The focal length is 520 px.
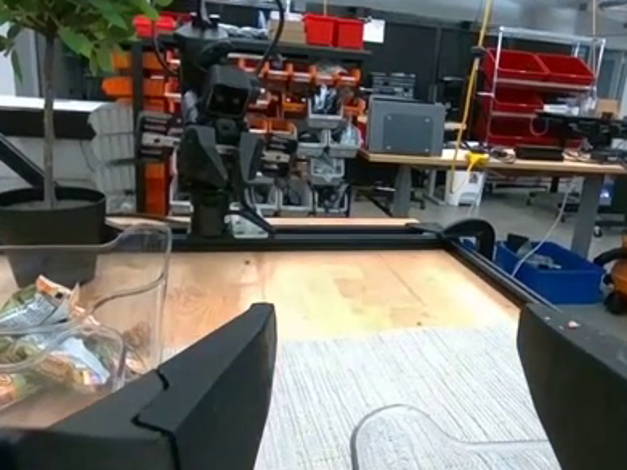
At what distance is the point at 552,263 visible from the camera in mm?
2770

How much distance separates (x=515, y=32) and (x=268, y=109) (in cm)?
341.5

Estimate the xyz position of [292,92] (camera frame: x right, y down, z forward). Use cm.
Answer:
(-8.6, -61.5, 225.1)

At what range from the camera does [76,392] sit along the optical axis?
405 mm

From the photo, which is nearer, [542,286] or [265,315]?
[265,315]

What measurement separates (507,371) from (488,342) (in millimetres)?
56

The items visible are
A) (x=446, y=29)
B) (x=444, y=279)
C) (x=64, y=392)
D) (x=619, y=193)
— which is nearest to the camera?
(x=64, y=392)

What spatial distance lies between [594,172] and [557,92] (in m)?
2.228

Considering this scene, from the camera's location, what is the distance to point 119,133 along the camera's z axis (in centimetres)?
272.0

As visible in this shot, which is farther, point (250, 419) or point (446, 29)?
point (446, 29)

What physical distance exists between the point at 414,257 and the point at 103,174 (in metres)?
2.466

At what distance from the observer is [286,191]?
2.416m

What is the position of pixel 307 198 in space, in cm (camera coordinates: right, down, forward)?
(-2.5, -17.1, 242.0)

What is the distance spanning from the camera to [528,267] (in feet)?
8.711

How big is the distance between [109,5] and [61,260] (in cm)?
27.1

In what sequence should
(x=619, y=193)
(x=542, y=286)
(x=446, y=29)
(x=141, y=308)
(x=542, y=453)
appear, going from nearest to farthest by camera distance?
(x=542, y=453)
(x=141, y=308)
(x=542, y=286)
(x=619, y=193)
(x=446, y=29)

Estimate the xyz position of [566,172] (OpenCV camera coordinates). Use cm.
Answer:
(127.7, -31.5, 253.1)

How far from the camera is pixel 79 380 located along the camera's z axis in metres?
0.406

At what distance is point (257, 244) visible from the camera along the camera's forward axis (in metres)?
0.758

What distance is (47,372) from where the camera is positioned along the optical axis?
1.347 ft

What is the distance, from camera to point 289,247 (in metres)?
0.769

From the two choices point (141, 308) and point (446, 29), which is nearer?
point (141, 308)

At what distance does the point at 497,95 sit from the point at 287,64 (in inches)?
113.67
